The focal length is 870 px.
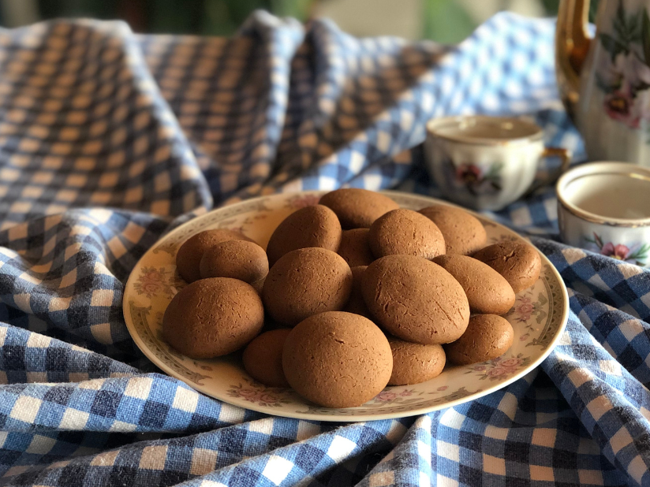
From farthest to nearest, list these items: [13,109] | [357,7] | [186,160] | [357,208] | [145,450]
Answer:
1. [357,7]
2. [13,109]
3. [186,160]
4. [357,208]
5. [145,450]

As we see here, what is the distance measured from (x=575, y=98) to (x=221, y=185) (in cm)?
38

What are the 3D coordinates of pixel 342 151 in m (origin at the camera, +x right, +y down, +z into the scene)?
(0.02, -0.09, 0.89)

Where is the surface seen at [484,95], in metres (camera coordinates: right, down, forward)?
(0.20, -0.19, 1.08)

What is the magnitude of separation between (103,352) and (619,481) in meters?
0.38

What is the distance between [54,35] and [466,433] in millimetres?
878

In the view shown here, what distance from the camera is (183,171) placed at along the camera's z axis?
0.89 m

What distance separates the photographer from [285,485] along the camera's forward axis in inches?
21.4

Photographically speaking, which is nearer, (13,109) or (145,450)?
(145,450)

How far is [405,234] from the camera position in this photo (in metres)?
0.63

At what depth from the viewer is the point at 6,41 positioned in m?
1.21

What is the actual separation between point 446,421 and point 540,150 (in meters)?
0.33

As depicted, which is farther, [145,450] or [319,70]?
[319,70]

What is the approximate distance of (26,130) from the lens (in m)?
1.03

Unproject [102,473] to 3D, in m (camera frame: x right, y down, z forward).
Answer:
(-0.14, 0.14, 0.55)

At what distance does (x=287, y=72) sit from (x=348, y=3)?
1.62 m

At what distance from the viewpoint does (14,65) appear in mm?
1170

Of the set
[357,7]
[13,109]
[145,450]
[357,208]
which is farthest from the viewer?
[357,7]

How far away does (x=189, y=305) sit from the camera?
0.59 meters

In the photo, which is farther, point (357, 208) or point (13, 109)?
point (13, 109)

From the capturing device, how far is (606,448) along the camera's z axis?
0.56m

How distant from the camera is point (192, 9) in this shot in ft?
7.07

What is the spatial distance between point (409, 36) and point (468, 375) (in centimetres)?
217
